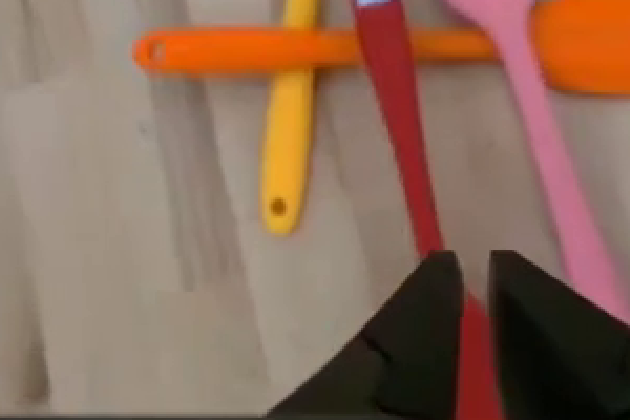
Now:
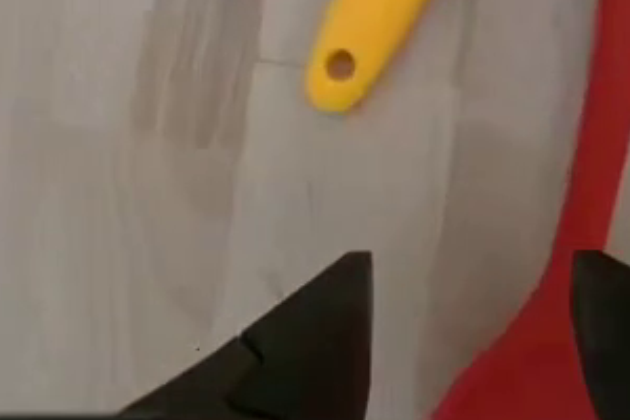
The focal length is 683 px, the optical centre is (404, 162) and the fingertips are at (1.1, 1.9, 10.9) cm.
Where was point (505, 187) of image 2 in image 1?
[395, 237]
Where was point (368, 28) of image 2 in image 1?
[286, 180]
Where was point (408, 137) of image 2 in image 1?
[331, 230]
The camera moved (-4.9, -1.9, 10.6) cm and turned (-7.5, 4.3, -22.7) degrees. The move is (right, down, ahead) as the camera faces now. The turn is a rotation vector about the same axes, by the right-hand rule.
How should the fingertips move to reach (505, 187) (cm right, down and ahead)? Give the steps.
In image 1: (395, 237)
Lens distortion: small
Corrected for the turn = (395, 237) rotated by (7.5, -4.3, 22.7) degrees = (334, 130)
Disparity in x = 334 - 505 = -171 px
Pixels from centre = 334 - 404 = -70 px
Depth = (focal length * move right - pixels from centre * move ahead) / disparity = (683 * (-4.9) - (-70) * 10.6) / (-171) = (-3346.7 - (-742)) / (-171) = -2604.7 / (-171) = 15.2 cm
Right of the camera = (x - centre x) * depth / focal length = (505 - 404) * 15.2 / 683 = 2.2 cm
Down from the camera = (y - centre y) * depth / focal length = (187 - 162) * 15.2 / 683 = 0.6 cm
Offset = (right, down, depth) - fingertips = (2.2, 0.6, 15.2) - (1.1, 1.9, 10.9) = (1.1, -1.3, 4.3) cm
Between the fingers? no
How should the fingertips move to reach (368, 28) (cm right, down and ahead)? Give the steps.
In image 1: (286, 180)
Lens distortion: small
Corrected for the turn = (286, 180) rotated by (7.5, -4.3, 22.7) degrees = (252, 34)
Disparity in x = 252 - 368 = -116 px
Pixels from centre = 252 - 404 = -152 px
Depth = (focal length * move right - pixels from centre * move ahead) / disparity = (683 * (-4.9) - (-152) * 10.6) / (-116) = (-3346.7 - (-1611.2)) / (-116) = -1735.5 / (-116) = 15.0 cm
Right of the camera = (x - centre x) * depth / focal length = (368 - 404) * 15.0 / 683 = -0.8 cm
Down from the camera = (y - centre y) * depth / focal length = (28 - 162) * 15.0 / 683 = -2.9 cm
Offset = (right, down, depth) - fingertips = (-0.8, -2.9, 15.0) - (1.1, 1.9, 10.9) = (-1.9, -4.8, 4.1) cm
Between the fingers? no
